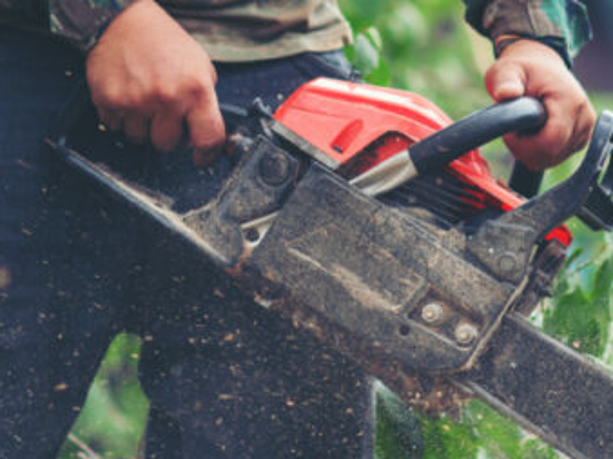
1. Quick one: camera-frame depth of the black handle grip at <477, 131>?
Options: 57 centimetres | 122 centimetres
122 centimetres
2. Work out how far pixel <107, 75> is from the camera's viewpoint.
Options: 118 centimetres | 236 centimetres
118 centimetres
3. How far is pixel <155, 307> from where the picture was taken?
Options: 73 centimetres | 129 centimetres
129 centimetres
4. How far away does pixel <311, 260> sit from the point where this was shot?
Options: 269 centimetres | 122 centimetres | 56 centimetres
122 centimetres
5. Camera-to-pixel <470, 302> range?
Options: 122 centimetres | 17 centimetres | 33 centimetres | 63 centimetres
122 centimetres
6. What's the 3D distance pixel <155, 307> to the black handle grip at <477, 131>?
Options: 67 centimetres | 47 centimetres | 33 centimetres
33 centimetres
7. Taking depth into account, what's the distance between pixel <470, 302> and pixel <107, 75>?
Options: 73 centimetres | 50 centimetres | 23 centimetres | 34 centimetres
34 centimetres
